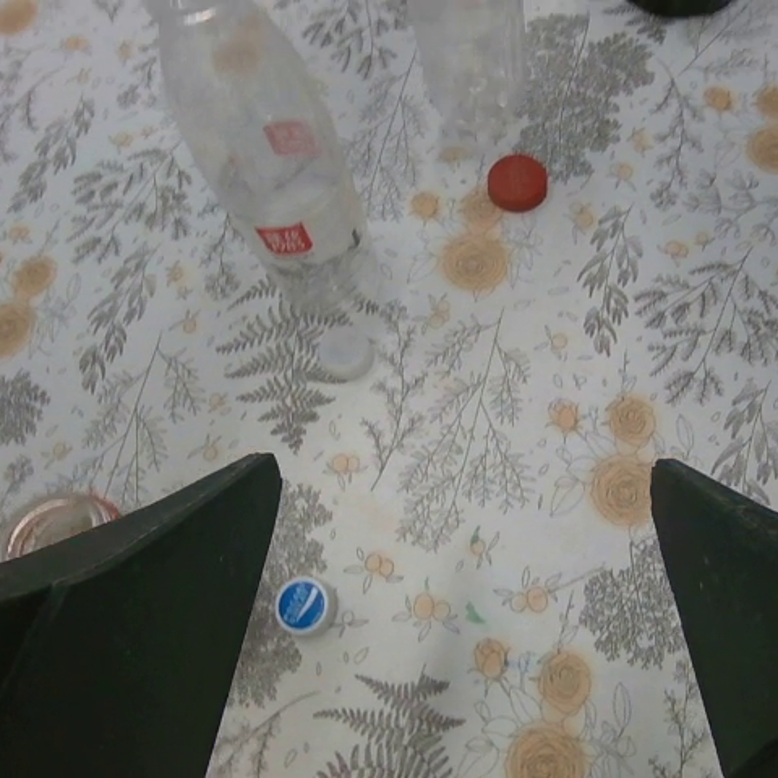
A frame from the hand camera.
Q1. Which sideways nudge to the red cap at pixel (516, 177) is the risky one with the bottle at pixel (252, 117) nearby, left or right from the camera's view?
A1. left

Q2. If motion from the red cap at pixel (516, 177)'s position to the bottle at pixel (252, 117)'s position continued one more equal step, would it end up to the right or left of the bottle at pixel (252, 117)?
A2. left

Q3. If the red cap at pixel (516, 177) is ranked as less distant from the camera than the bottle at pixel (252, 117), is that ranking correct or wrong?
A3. wrong

